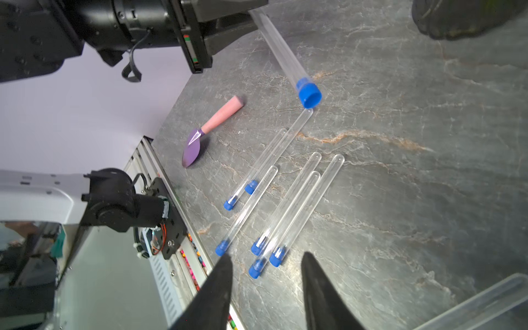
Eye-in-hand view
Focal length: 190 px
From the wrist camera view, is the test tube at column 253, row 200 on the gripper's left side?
yes

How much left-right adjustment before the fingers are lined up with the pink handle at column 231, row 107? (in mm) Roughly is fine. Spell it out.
left: seventy-one millimetres

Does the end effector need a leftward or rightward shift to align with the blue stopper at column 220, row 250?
left

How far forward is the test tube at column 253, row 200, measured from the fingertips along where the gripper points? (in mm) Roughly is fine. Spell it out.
one hundred seventy-seven millimetres

